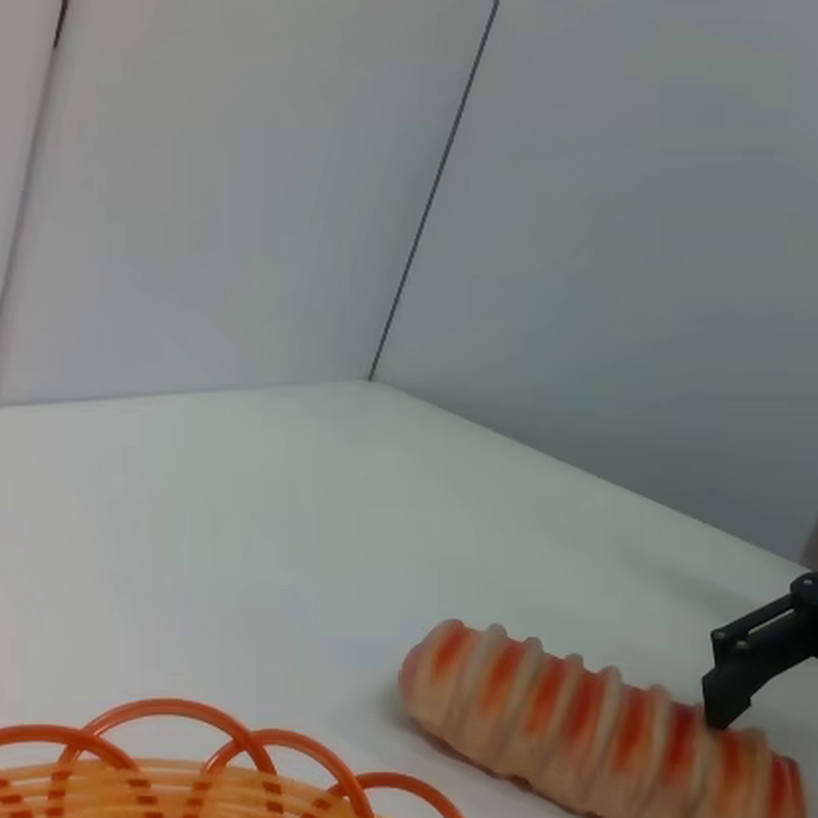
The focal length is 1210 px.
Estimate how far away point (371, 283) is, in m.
0.890
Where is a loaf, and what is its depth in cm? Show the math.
Location: (608, 747)
Opposite edges: (575, 811), (631, 688)
Span in the image = sqrt((631 - 575)^2 + (811 - 688)^2) = 135 px
Actual span ≈ 4.9 cm
Depth = focal length * actual span / span in the image = 1210 * 4.9 / 135 = 43.9 cm
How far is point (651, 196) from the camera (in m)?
0.914
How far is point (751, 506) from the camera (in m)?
0.973
